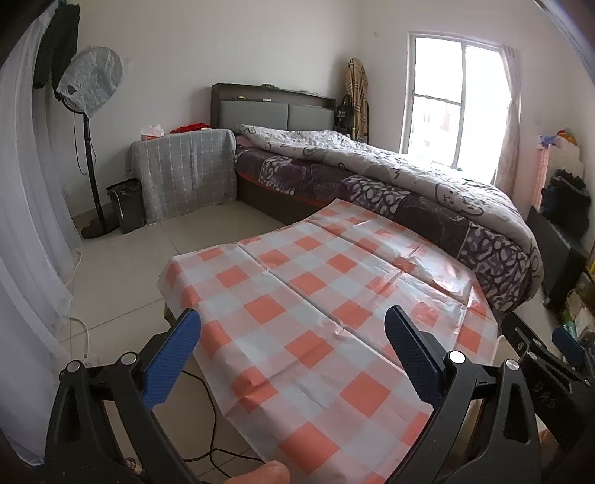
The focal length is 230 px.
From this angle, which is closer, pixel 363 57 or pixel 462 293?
pixel 462 293

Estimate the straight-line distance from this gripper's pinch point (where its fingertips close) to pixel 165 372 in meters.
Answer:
0.08

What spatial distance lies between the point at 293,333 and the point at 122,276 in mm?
886

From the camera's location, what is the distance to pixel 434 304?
0.41 m

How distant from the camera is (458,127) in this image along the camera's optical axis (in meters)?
1.85

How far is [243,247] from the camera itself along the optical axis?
562mm

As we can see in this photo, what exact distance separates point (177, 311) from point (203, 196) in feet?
3.79

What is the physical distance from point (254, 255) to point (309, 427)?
0.39 meters

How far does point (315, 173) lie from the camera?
1022 mm

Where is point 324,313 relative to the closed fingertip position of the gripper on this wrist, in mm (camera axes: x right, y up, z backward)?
(56, -83, -264)

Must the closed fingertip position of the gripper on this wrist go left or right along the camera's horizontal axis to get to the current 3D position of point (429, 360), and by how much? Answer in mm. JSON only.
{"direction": "right", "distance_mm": 51}

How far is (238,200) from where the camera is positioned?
1602 mm

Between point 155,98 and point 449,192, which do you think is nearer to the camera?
point 449,192

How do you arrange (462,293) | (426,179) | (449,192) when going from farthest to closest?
1. (426,179)
2. (449,192)
3. (462,293)

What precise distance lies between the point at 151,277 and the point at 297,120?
1970 mm

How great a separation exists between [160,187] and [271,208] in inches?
27.69

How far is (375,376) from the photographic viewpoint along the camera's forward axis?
11.14 inches

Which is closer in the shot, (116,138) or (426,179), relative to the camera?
(426,179)

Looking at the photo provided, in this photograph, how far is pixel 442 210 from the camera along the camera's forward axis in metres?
0.66

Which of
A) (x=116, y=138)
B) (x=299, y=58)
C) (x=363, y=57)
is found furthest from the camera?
(x=363, y=57)

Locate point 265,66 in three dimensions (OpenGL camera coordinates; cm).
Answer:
(-26.2, 173.5, -168.6)

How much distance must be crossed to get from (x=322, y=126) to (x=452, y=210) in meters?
2.06

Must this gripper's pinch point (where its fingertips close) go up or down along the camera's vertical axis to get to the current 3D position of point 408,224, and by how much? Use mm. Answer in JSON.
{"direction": "up", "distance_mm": 112}

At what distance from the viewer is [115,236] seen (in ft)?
3.57

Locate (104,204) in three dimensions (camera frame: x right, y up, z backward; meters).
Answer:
(-1.461, 0.332, -1.306)

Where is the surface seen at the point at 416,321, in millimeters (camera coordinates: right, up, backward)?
(234, -141, -375)

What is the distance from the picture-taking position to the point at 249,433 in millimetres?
223
